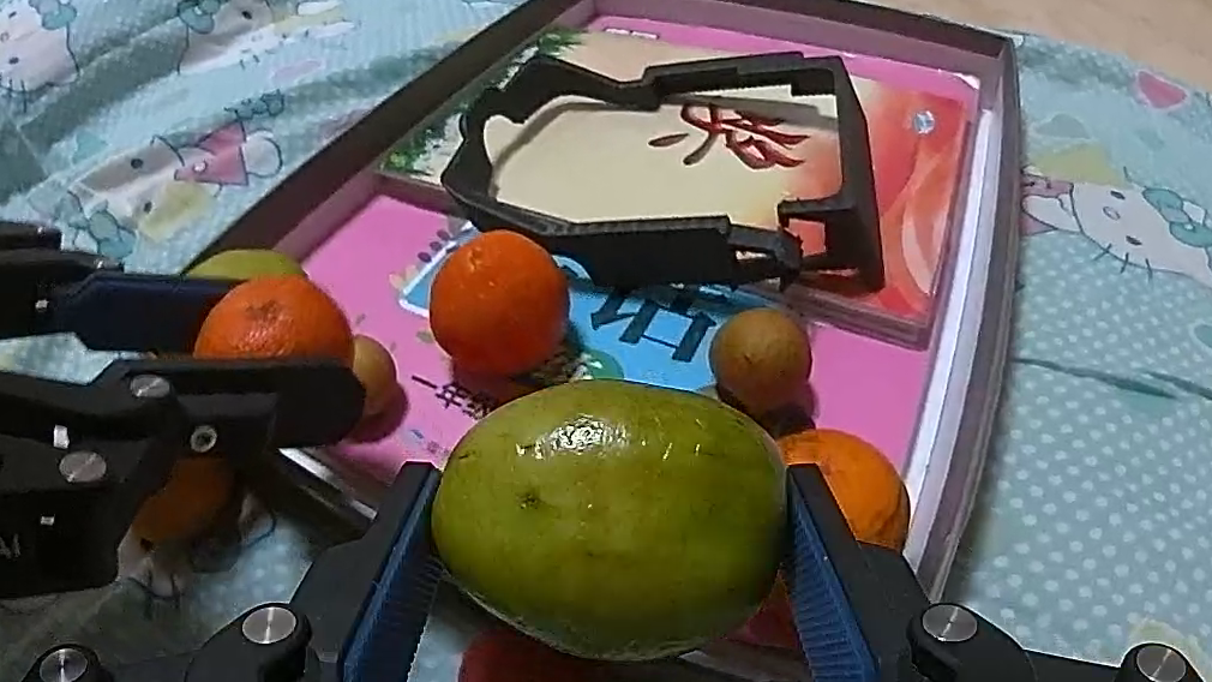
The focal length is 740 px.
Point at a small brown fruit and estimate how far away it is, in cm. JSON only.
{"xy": [761, 353], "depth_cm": 18.5}
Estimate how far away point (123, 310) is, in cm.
14.2
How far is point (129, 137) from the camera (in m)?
0.338
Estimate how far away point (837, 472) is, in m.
0.143
